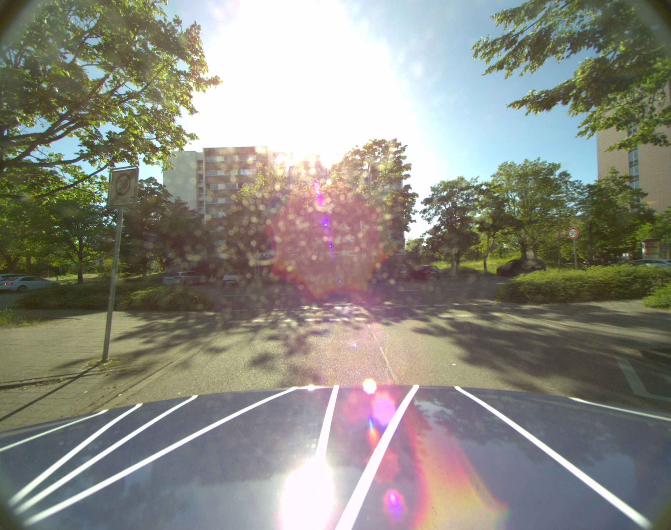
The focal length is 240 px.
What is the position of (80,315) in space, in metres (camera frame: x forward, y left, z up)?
(7.74, 8.42, -1.59)

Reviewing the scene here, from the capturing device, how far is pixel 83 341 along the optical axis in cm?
512

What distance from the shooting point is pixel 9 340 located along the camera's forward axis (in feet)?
16.4

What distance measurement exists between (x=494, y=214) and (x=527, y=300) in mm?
22499

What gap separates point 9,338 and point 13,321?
4.74 ft

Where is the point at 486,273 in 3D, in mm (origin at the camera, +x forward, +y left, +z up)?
(27248, -17356, -694)

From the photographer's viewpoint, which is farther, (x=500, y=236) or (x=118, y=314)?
(x=500, y=236)

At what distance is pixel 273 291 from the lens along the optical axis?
15613 mm

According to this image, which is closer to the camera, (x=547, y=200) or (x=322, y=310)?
(x=322, y=310)

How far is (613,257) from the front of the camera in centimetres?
5191

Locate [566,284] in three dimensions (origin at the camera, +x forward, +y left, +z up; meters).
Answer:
(8.67, -8.45, -0.61)

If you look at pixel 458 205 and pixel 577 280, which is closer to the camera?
pixel 577 280

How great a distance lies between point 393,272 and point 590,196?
83.1 ft

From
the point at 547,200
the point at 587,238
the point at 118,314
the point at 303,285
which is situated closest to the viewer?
the point at 118,314

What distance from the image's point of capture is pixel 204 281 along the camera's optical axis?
79.3ft

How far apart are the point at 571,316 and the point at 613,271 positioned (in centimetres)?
516

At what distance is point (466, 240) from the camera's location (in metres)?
28.2

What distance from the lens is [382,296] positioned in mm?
11824

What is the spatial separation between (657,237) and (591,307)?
35.9m

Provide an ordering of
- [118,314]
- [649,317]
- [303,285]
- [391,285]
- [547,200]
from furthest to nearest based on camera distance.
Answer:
[547,200] > [303,285] > [391,285] > [118,314] > [649,317]

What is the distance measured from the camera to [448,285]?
16842 mm

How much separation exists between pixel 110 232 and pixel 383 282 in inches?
1129

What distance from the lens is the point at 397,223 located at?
23531mm
